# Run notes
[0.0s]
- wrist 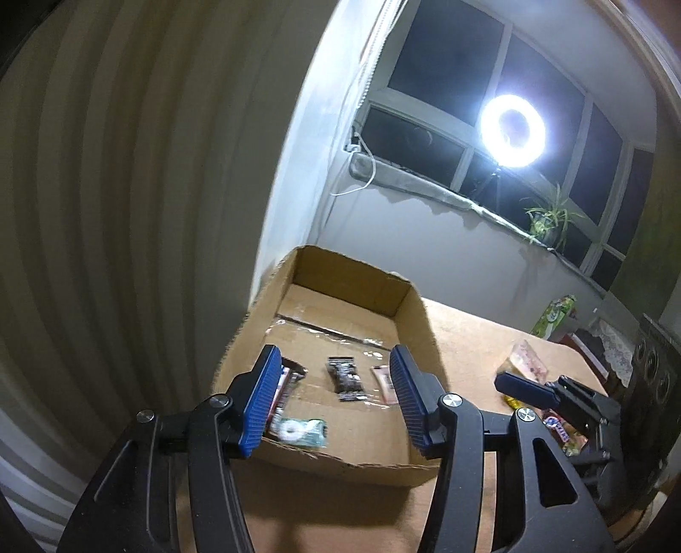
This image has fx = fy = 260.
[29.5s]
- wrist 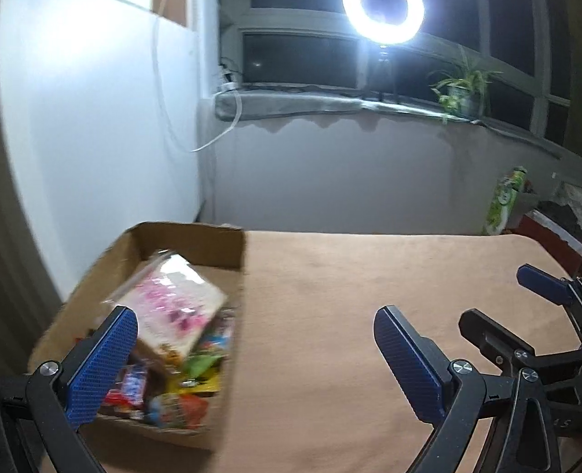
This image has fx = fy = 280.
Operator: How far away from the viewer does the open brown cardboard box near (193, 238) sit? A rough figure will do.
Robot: 36 cm
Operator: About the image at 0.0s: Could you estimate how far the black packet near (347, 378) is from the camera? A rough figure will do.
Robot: 24 cm
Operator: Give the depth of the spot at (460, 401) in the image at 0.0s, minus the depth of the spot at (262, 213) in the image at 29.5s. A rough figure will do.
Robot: -83 cm
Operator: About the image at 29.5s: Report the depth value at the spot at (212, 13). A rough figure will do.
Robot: 70 cm
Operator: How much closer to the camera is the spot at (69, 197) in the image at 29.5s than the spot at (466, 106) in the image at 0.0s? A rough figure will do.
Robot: 96 cm
